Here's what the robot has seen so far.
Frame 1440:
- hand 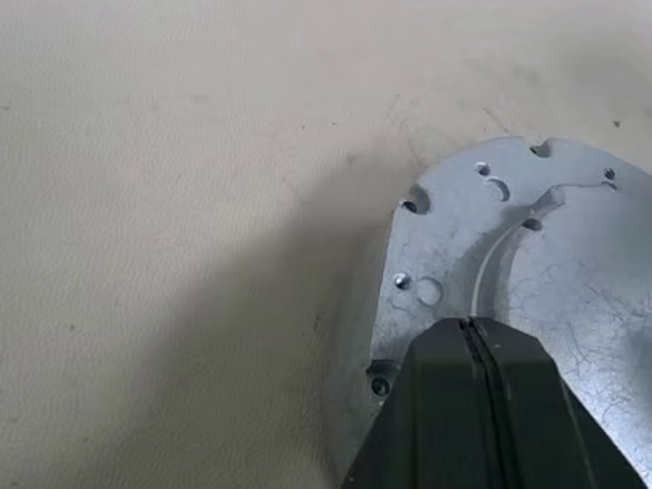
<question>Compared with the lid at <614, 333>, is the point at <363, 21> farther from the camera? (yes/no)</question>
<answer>Yes.</answer>
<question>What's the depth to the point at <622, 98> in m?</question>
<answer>0.204 m, roughly.</answer>
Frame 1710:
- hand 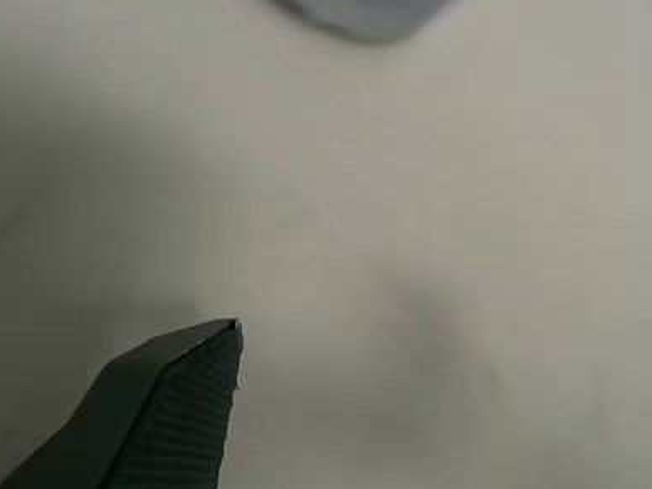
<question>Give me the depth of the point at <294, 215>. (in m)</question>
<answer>The camera is 0.143 m from the point at <294, 215>.</answer>
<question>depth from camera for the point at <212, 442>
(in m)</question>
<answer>Approximately 0.089 m.</answer>
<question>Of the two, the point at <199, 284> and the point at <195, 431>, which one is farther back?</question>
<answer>That would be the point at <199, 284>.</answer>
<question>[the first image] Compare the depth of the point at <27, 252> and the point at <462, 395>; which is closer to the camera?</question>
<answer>Pretty sure it's the point at <462, 395>.</answer>
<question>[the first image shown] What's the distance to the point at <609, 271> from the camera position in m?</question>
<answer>It's 0.113 m away.</answer>
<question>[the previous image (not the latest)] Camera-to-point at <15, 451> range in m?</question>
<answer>I'd say 0.107 m.</answer>
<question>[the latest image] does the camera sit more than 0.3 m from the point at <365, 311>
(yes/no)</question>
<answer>No.</answer>
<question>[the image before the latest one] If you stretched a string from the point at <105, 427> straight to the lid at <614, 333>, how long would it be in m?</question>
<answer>Around 0.086 m.</answer>
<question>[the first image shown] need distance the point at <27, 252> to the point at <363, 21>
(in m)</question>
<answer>Looks like 0.102 m.</answer>
